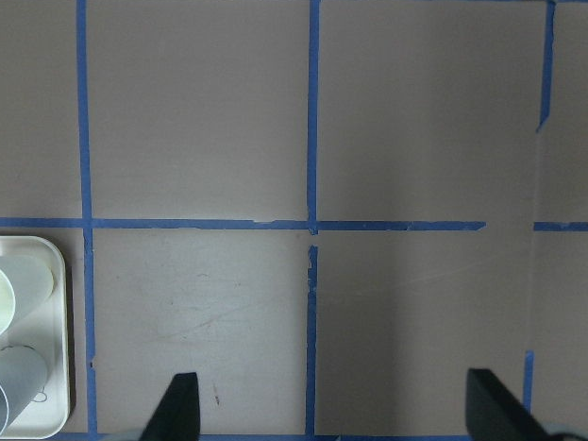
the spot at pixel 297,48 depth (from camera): 45.0 centimetres
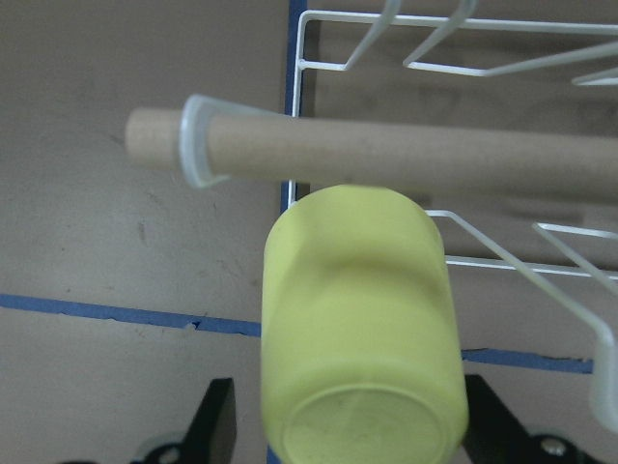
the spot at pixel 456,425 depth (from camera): 11.8 centimetres
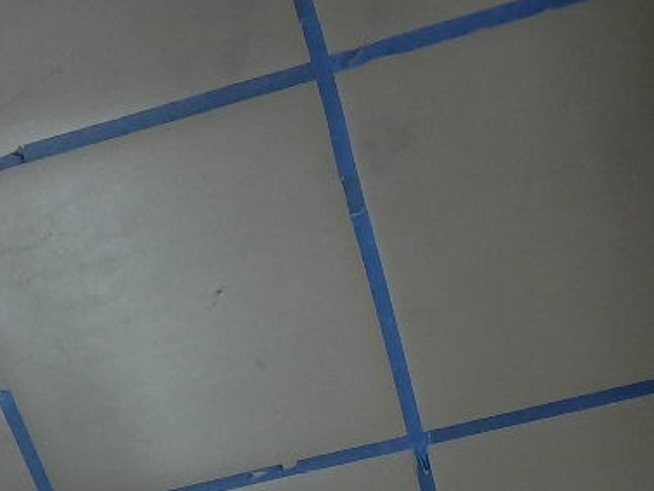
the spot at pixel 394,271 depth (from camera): 48.2 centimetres
